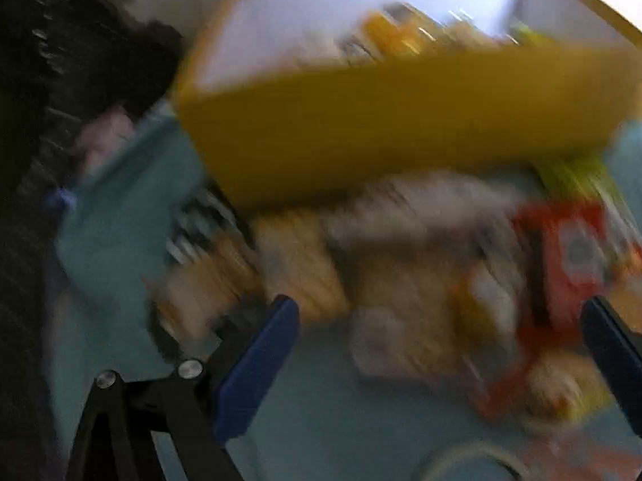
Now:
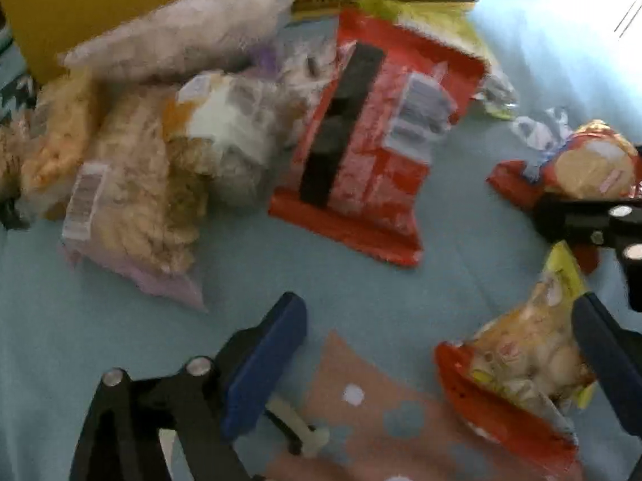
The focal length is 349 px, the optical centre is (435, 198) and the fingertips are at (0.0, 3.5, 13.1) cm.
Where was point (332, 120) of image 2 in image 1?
[541, 277]
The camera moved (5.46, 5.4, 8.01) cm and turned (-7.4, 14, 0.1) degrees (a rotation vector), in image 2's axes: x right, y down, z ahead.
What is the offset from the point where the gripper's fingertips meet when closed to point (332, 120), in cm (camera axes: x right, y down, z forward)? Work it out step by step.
Match in image 1: (541, 277)
Lens distortion: too large to triangulate
Estimated depth ~ 11.2 cm
Right of the camera ~ -3.5 cm
Down from the camera ~ -2.6 cm
Offset = (right, down, depth) - fingertips = (-3.5, -2.6, 11.2) - (0.0, 3.5, 13.1) = (-3.5, -6.1, -1.9) cm
Between the fingers? no
